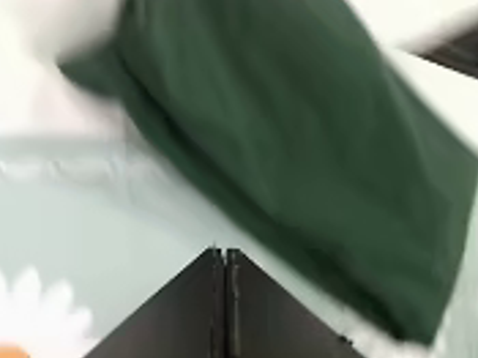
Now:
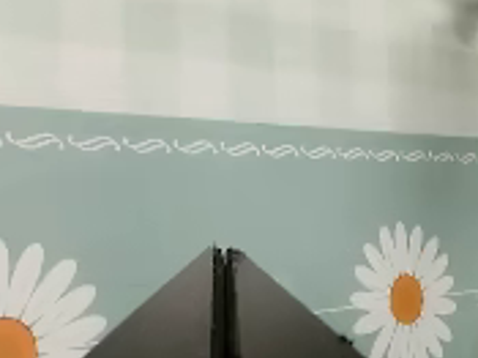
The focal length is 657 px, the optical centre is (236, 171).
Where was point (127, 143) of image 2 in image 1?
[121, 167]
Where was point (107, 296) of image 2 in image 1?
[103, 319]
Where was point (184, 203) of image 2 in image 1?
[178, 225]
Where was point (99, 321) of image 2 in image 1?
[95, 343]
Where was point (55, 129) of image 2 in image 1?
[50, 156]
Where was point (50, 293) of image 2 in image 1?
[47, 318]
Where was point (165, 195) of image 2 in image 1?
[159, 217]
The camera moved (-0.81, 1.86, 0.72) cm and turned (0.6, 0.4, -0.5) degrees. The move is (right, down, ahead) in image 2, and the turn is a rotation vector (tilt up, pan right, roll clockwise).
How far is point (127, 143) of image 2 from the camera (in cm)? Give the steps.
Match in image 1: (121, 167)
Lens distortion: small
With the camera's turn undone = (121, 167) rotated by (-0.6, -0.4, 0.5) degrees = (116, 173)
Parallax in y = 173 - 143 = 30 px
Pixels from centre = 173 - 171 = 2 px
Depth = (focal length × move down - pixels from centre × move ahead) / parallax = (657 × 1.86 - 2 × 0.72) / 30 = (1222.02 - 1.44) / 30 = 1220.58 / 30 = 40.7 cm
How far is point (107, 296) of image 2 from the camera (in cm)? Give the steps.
Match in image 1: (103, 319)
Lens distortion: small
With the camera's turn undone = (103, 319) rotated by (-0.6, -0.4, 0.5) degrees = (97, 325)
Parallax in y = 325 - 296 = 29 px
Pixels from centre = 325 - 171 = 154 px
Depth = (focal length × move down - pixels from centre × move ahead) / parallax = (657 × 1.86 - 154 × 0.72) / 29 = (1222.02 - 110.88) / 29 = 1111.14 / 29 = 38.3 cm
